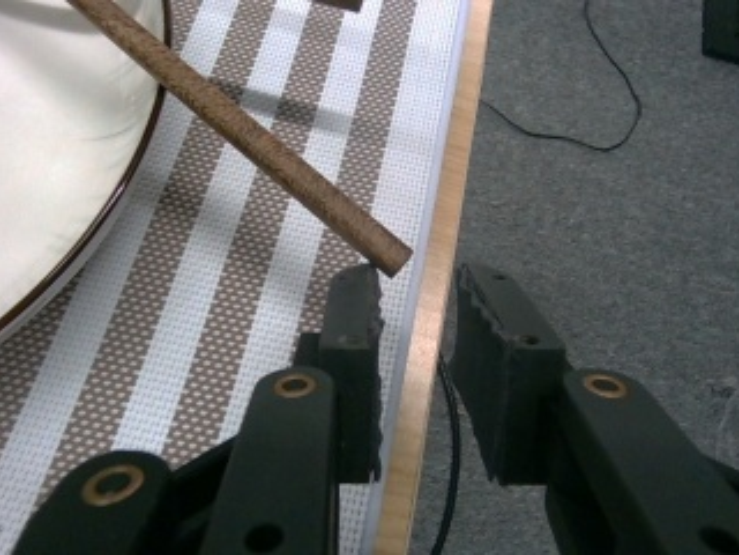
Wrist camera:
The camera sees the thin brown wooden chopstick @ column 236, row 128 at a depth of 9cm.
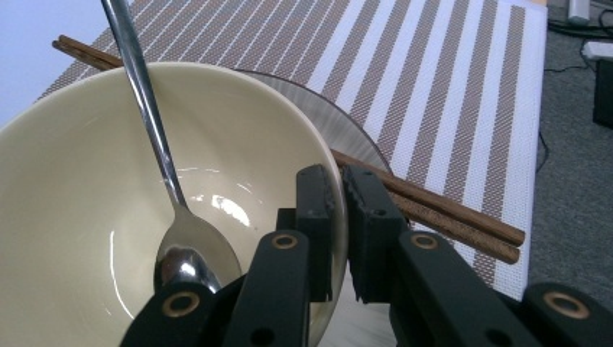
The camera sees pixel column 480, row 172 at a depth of 19cm.
